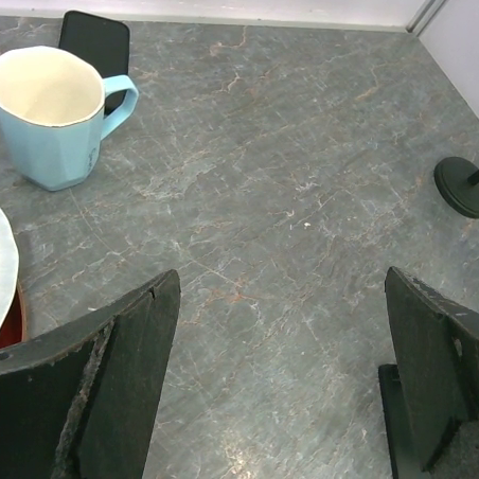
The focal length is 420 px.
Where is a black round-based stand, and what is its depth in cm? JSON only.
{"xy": [473, 200], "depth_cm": 64.6}
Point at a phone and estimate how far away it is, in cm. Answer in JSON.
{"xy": [98, 39], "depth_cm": 49.8}
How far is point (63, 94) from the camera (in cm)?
36.2
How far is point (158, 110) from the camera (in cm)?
49.9
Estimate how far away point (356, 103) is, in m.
0.670
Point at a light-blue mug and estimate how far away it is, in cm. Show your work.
Position in the image: (46, 92)
Edge pixels: (25, 177), (75, 55)
Size in the image = √((75 - 25)² + (177 - 55)²) = 132 px
Actual size ≈ 11.5 cm
Depth = focal length · actual size / size in the image = 420 · 11.5 / 132 = 36.6 cm
